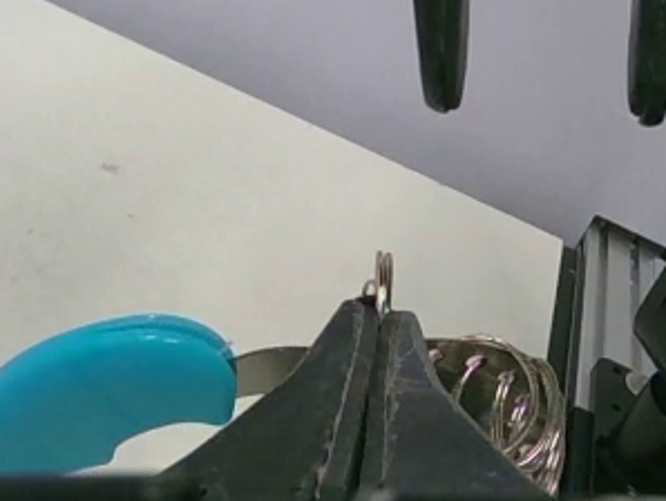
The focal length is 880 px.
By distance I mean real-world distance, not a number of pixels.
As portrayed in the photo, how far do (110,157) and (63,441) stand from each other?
0.47m

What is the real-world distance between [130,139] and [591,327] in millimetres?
357

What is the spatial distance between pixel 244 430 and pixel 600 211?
0.71m

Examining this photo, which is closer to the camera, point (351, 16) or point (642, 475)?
point (642, 475)

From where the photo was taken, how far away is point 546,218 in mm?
773

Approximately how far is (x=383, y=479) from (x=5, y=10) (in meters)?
0.72

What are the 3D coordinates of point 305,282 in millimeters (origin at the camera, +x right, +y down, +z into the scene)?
(-17, 20, 564)

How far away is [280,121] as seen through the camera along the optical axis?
723mm

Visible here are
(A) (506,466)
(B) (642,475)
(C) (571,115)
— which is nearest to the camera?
(A) (506,466)

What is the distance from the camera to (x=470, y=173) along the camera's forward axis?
0.77 m

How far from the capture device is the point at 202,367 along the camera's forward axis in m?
0.15

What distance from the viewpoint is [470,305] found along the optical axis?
0.60 metres

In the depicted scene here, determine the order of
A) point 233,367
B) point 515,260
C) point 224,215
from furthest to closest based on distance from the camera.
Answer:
point 515,260, point 224,215, point 233,367

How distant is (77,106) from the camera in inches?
25.15

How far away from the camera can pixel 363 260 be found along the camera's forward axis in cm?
60.5

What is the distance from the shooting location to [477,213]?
712mm

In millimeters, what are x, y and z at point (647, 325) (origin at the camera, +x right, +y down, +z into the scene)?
(169, 40, 462)

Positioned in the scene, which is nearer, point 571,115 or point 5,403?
point 5,403

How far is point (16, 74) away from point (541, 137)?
0.42 meters

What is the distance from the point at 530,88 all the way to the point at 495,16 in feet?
0.22

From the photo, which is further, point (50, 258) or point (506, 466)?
point (50, 258)

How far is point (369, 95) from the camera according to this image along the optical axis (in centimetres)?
76.5

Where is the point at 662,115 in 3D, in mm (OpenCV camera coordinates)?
(54, -22, 138)
